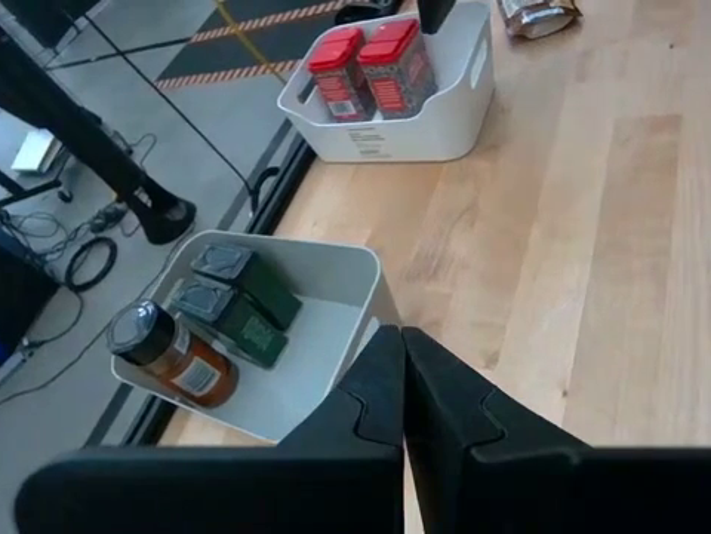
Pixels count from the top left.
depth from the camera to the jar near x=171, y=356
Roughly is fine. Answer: approximately 34cm
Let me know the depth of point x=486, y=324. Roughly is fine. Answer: approximately 35cm
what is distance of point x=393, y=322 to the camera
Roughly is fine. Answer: approximately 34cm
